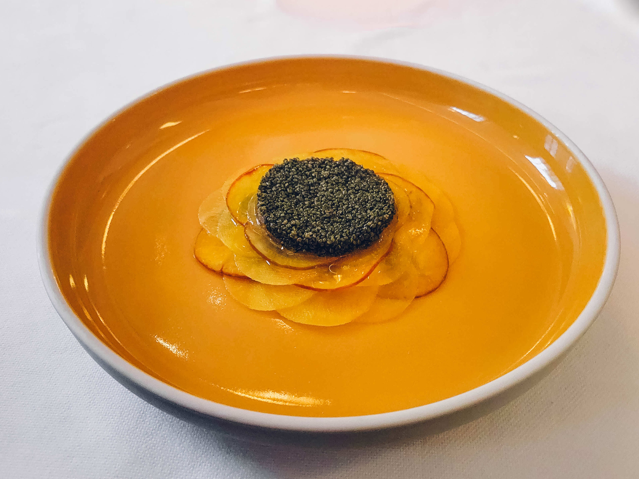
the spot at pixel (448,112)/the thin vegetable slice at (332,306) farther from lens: The spot at pixel (448,112)
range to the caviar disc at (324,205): 21.0 centimetres
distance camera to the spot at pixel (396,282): 20.2 centimetres
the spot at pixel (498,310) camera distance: 19.4 centimetres
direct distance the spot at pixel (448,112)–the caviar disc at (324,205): 8.4 centimetres
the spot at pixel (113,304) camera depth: 19.5 centimetres
